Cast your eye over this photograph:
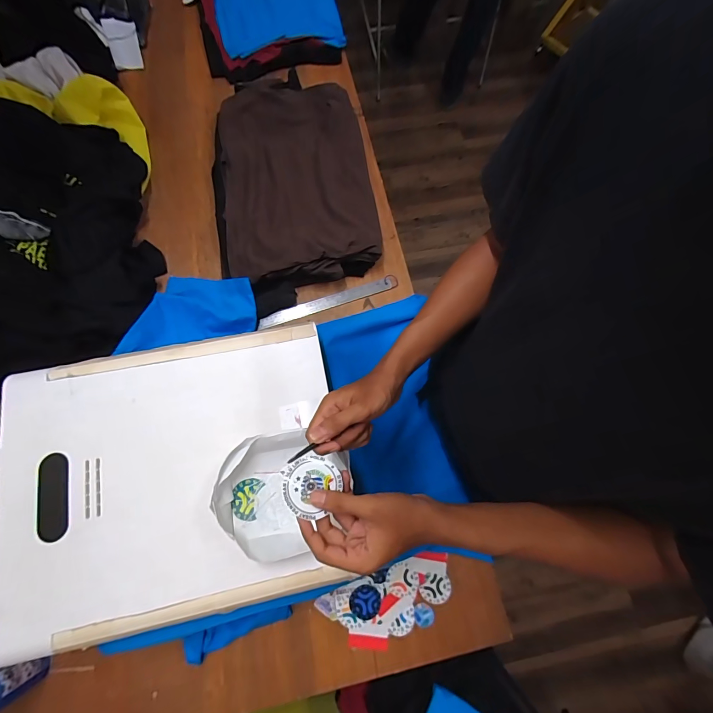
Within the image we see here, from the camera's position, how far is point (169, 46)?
0.965 meters

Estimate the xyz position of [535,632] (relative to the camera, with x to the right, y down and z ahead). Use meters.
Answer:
(0.663, 1.022, 1.295)

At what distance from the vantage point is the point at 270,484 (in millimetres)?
526

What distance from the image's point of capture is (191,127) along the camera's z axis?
0.911 m

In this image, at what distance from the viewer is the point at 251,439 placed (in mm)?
501

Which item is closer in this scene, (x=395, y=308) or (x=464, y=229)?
(x=395, y=308)

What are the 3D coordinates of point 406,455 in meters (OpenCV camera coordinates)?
(0.097, 0.193, 0.678)

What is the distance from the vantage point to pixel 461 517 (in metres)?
0.368

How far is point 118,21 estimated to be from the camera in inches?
36.96

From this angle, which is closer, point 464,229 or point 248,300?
point 248,300

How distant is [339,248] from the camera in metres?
0.735

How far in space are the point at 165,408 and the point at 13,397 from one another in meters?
0.234

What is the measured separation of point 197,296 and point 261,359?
0.295 metres

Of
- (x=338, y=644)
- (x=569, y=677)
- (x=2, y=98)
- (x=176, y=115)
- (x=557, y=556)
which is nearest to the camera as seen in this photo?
(x=557, y=556)

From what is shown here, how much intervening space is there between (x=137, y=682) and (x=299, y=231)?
0.885 m

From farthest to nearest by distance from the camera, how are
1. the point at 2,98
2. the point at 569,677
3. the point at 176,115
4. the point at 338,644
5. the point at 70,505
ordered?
the point at 569,677
the point at 176,115
the point at 2,98
the point at 338,644
the point at 70,505

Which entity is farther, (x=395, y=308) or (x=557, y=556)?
(x=395, y=308)

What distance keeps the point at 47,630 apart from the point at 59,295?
1.768ft

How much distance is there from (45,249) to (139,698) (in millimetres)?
838

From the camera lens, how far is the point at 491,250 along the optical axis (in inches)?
18.04

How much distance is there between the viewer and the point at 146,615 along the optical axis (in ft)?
1.555

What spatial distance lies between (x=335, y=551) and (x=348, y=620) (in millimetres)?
368

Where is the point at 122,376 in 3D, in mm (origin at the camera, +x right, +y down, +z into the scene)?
(-374, 31, 558)
